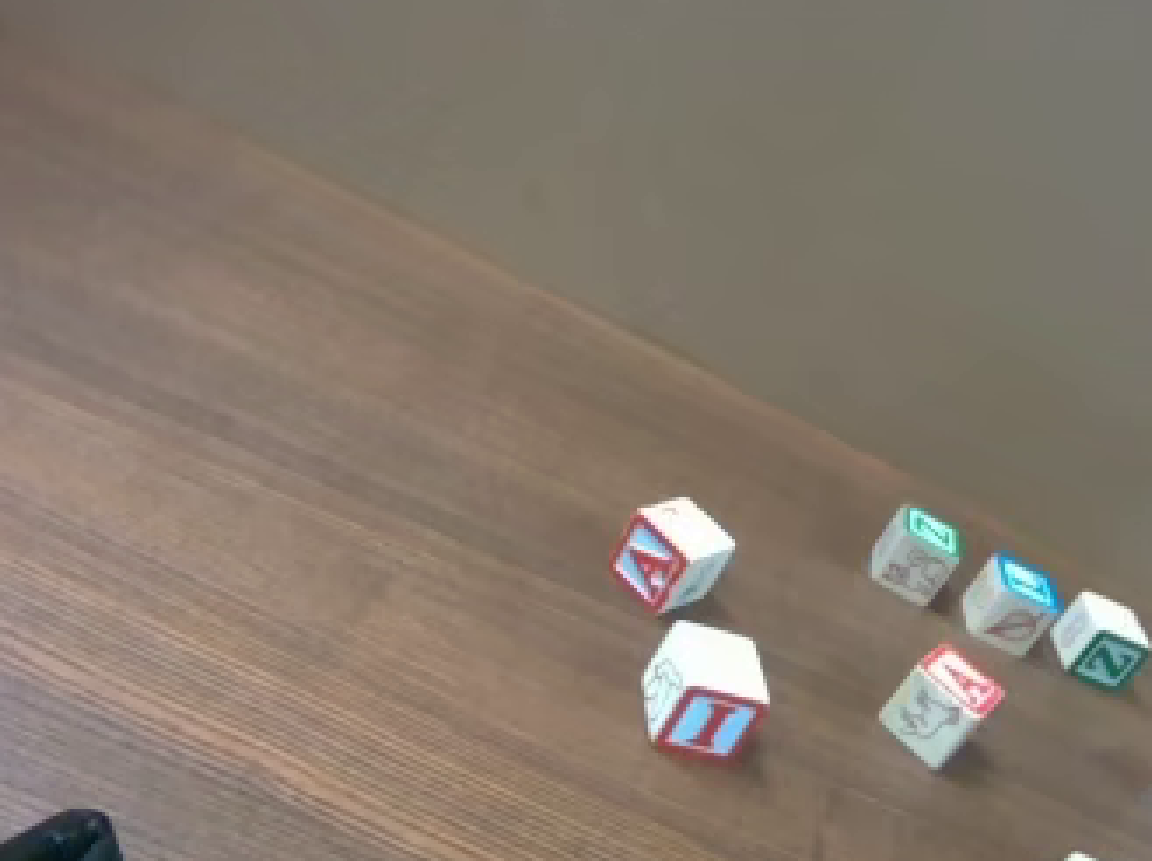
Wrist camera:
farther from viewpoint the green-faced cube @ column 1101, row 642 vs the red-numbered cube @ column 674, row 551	green-faced cube
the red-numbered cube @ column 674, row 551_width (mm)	36
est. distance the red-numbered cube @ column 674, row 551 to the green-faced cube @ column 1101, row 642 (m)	0.23
